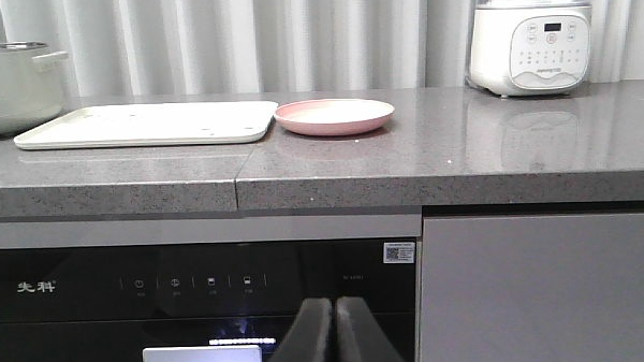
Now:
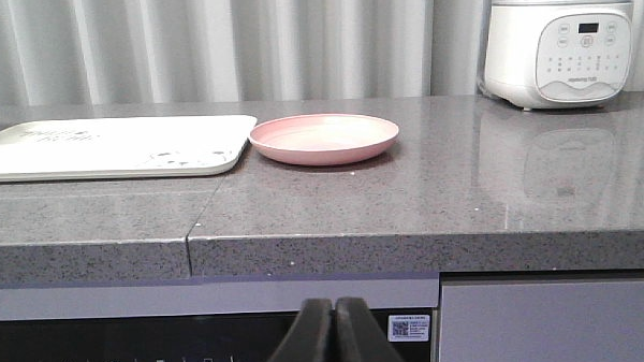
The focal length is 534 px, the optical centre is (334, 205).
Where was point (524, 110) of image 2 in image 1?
[501, 97]
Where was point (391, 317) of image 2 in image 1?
[385, 244]
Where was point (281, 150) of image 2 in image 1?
[300, 123]
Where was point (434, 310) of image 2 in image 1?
[418, 239]
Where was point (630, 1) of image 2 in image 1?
[589, 5]
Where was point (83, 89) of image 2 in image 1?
[124, 83]
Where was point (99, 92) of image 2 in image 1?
[139, 84]
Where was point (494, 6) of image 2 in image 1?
[477, 10]
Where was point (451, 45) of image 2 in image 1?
[442, 44]
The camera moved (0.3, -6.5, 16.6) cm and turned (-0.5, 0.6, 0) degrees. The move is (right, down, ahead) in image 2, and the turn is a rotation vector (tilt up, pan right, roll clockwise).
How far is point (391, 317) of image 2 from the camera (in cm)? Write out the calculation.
Match in image 1: (385, 244)
Lens distortion: small
Corrected for the turn = (385, 244) rotated by (0.5, -0.6, 0) degrees = (379, 239)
Parallax in y = 239 - 317 = -78 px
Pixels from centre = 239 - 205 = 34 px
Depth = (focal length * move down - pixels from centre * move ahead) / parallax = (534 * (-6.5) - 34 * 16.6) / (-78) = (-3471 - 564.4) / (-78) = -4035.4 / (-78) = 51.7 cm
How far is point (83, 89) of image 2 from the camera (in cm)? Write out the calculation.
Match in image 1: (124, 83)
Lens distortion: small
Corrected for the turn = (124, 83) rotated by (0.5, -0.6, 0) degrees = (117, 78)
Parallax in x = 117 - 83 = 34 px
Pixels from centre = 117 - 334 = -217 px
Depth = (focal length * move right - pixels from centre * move ahead) / parallax = (534 * 0.3 - (-217) * 16.6) / 34 = (160.2 - (-3602.2)) / 34 = 3762.4 / 34 = 110.7 cm
